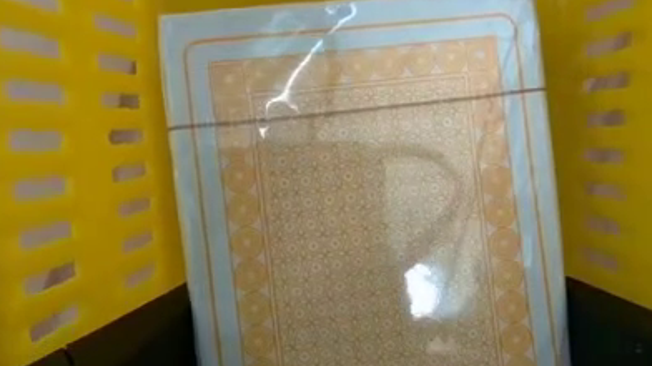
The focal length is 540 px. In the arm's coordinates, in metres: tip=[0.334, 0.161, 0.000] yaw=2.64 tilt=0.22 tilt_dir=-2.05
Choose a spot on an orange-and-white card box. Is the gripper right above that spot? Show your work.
Orange-and-white card box: pixel (365, 235)
Where the gripper would land: (378, 300)
Offset right in the picture ≈ -0.003 m
Offset up in the picture ≈ 0.016 m
Picture right, in the arm's axes = (cos(yaw), sin(yaw)) = (cos(2.64), sin(2.64)) = (-0.877, 0.481)
Picture up, in the arm's axes = (-sin(yaw), cos(yaw)) = (-0.481, -0.877)
Move = offset right × picture right + offset up × picture up = -0.003 × (-0.877, 0.481) + 0.016 × (-0.481, -0.877) = (-0.005, -0.015) m
Target = tip + move = (0.334, 0.161) + (-0.005, -0.015) = (0.329, 0.146) m
Length of the move = √((-0.005)² + (-0.015)²) = 0.016 m
Lined up (within 0.02 m)? 0.016 < 0.02, so yes
